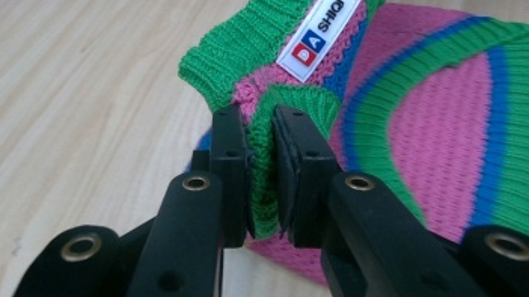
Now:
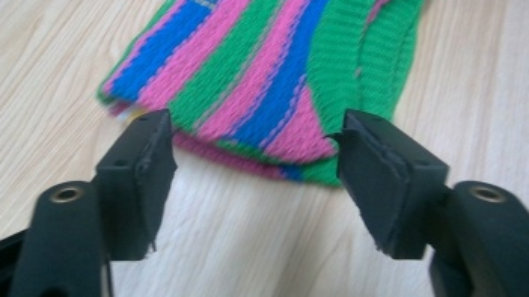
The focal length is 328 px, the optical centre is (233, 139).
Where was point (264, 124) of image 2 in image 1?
hidden
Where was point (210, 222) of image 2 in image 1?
out of view
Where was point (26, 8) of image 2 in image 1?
[96, 93]
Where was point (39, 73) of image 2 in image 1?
[119, 167]
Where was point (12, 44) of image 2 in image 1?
[87, 134]
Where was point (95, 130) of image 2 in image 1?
hidden
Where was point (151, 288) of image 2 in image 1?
out of view
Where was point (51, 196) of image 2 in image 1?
on the gripper
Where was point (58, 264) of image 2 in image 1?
on the gripper
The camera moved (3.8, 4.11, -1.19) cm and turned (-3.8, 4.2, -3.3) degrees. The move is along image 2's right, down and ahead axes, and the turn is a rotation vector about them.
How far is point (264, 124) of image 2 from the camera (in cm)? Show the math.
Match in image 1: hidden, so can't triangulate
Depth ≈ 14.0 cm
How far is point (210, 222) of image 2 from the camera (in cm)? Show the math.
Match in image 1: out of view, so can't triangulate
Depth ≈ 14.0 cm
